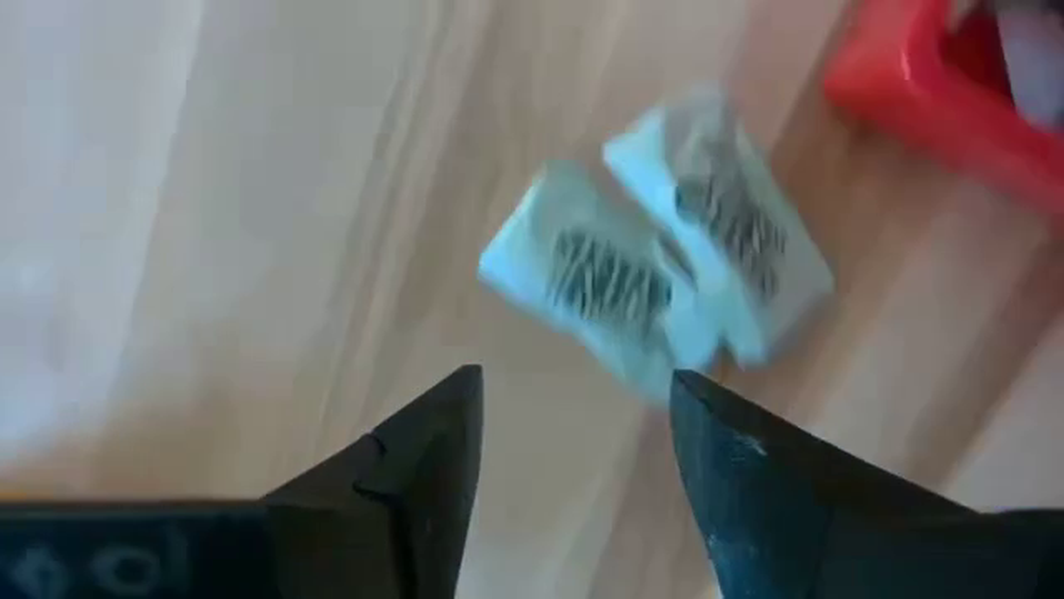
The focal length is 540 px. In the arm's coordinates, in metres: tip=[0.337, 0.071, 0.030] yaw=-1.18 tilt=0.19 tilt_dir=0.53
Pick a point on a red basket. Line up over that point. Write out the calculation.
Red basket: pixel (933, 84)
Where the gripper would land: (578, 357)
Gap right in the picture ~ 0.051 m
Gap up in the picture ~ 0.057 m
Picture right, in the arm's axes = (cos(yaw), sin(yaw)) = (cos(-1.18), sin(-1.18)) = (0.381, -0.925)
Picture up, in the arm's axes = (-sin(yaw), cos(yaw)) = (0.925, 0.381)
Move = gap right * picture right + gap up * picture up = 0.051 * (0.381, -0.925) + 0.057 * (0.925, 0.381) = (0.072, -0.025) m
Goal = tip + move = (0.337, 0.071) + (0.072, -0.025) = (0.409, 0.046) m
Length of the move = sqrt(0.072**2 + (-0.025)**2) = 0.076 m
Lined up to begin with (within 0.02 m)? 0.076 >= 0.02, so no
